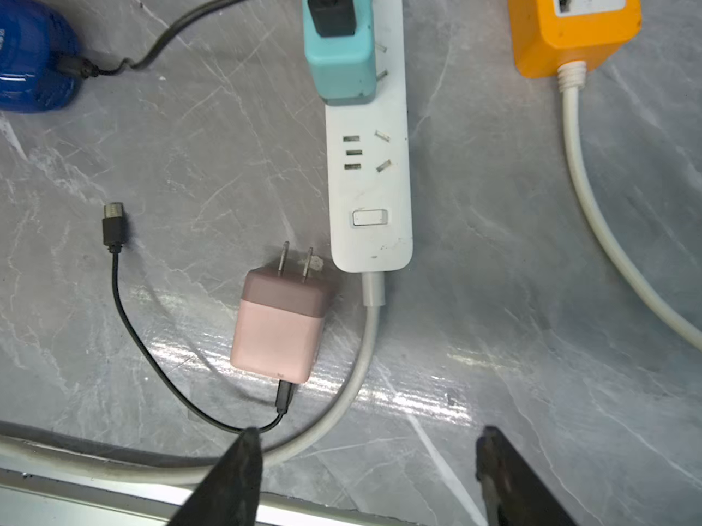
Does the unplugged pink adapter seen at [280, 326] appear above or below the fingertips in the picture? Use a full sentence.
The unplugged pink adapter seen at [280, 326] appears above the fingertips in the picture.

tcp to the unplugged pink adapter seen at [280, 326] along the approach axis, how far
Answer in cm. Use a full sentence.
The remaining forward travel before the fingers are even with the unplugged pink adapter seen at [280, 326] is 7.9 centimeters.

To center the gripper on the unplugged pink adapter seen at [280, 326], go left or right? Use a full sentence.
Measured against the claw, the unplugged pink adapter seen at [280, 326] lies left.

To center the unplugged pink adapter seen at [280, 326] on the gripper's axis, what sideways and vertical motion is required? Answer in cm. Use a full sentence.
Aligning the claw with the unplugged pink adapter seen at [280, 326] in the gripper frame takes 4.5 centimeters to the left and 2.7 centimeters down.

